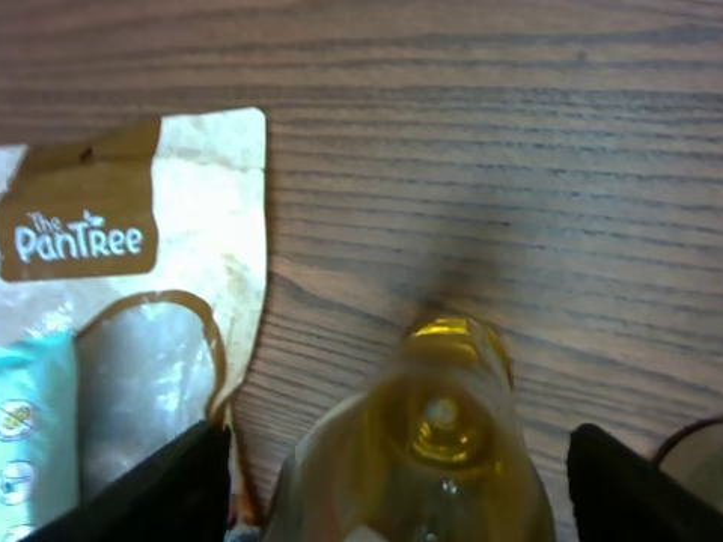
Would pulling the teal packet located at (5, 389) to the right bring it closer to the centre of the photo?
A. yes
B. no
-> A.
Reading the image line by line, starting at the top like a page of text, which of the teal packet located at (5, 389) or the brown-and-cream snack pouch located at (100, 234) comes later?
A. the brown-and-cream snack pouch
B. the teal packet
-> B.
